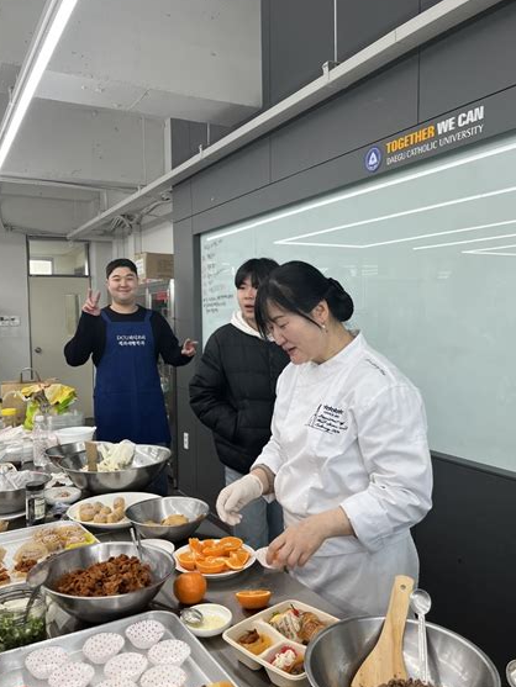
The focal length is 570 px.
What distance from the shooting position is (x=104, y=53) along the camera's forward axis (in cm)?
339

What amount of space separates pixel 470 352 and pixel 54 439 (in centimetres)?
197

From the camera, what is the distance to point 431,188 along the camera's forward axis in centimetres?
256

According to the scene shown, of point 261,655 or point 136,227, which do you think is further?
point 136,227

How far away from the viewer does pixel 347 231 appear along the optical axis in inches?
122

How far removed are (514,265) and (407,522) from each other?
3.94 ft

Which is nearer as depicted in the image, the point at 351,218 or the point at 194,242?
the point at 351,218

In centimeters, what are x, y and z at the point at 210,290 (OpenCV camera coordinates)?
(-40, -45, 483)

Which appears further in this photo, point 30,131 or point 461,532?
point 30,131

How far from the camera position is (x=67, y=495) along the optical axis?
215cm

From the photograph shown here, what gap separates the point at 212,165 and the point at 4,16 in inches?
66.8

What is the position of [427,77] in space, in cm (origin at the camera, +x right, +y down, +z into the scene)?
(73, -114, 246)

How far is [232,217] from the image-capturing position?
424cm

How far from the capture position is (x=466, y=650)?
1067mm

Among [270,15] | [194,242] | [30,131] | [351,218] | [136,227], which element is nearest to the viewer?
[351,218]

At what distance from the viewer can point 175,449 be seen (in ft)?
18.1

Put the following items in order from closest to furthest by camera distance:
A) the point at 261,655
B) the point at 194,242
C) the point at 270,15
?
1. the point at 261,655
2. the point at 270,15
3. the point at 194,242

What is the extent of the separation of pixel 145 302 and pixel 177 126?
5.94ft

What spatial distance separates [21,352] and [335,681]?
8565 mm

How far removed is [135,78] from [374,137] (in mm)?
1617

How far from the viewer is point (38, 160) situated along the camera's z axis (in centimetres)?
603

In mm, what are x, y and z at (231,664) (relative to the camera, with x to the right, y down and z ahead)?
(-55, 664, 1169)

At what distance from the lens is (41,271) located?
29.7 feet
